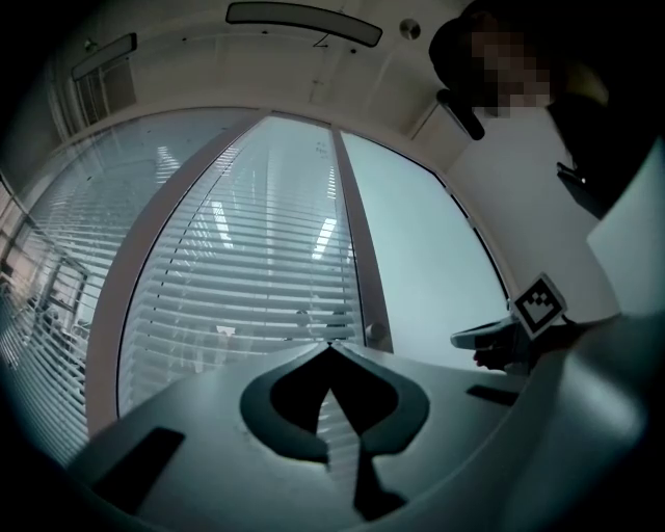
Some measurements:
Input: Can you tell me which is farther away, pixel <448, 262> or pixel <325, 315>?
Output: pixel <448, 262>
Input: Can you tell me which is farther away, pixel <243, 270> or pixel <425, 304>?
Output: pixel <425, 304>
Input: Can you tell me which is farther away, pixel <249, 283> or pixel <343, 237>?
Output: pixel <343, 237>
Input: How far does pixel <189, 220> lie from the point of view of this shot? [cm] Leave out the unit.
Output: 24.1
